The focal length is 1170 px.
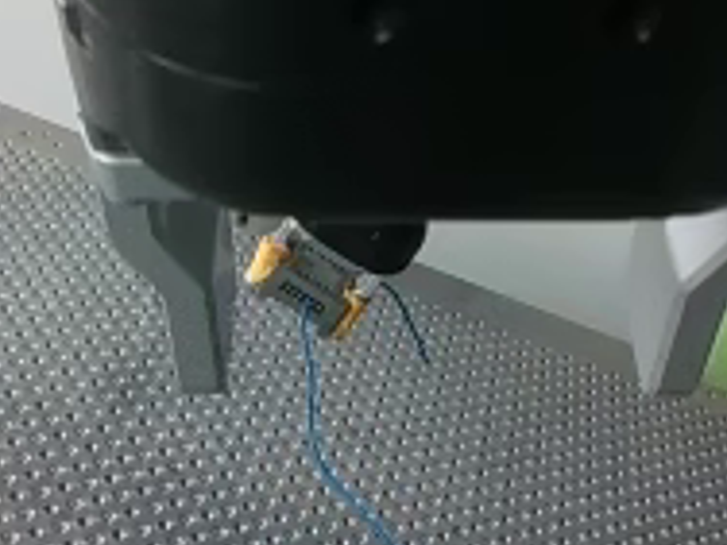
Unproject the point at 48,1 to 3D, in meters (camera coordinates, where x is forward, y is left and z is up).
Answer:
(1.560, 0.416, 0.357)

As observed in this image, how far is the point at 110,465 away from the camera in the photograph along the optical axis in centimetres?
68.6

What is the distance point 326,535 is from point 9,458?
189 millimetres

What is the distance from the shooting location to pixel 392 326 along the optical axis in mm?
928

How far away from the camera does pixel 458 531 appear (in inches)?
29.03

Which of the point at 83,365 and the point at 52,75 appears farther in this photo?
the point at 52,75

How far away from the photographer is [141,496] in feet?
2.20

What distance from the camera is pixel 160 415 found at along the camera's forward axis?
2.432 feet

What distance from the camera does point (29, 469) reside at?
0.66 m

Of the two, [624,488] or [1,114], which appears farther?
[1,114]

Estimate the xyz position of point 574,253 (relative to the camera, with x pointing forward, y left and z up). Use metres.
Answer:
(1.563, -0.280, 0.025)

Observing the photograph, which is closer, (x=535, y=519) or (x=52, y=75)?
(x=535, y=519)

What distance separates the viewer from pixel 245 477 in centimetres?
71.6

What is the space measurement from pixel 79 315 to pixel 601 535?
1.259 feet

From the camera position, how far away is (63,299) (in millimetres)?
813

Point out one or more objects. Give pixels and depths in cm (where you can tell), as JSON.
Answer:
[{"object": "cable", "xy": [380, 535]}, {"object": "connector", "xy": [307, 280], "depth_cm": 62.4}]

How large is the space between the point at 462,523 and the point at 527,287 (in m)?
0.87

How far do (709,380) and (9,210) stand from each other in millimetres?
604
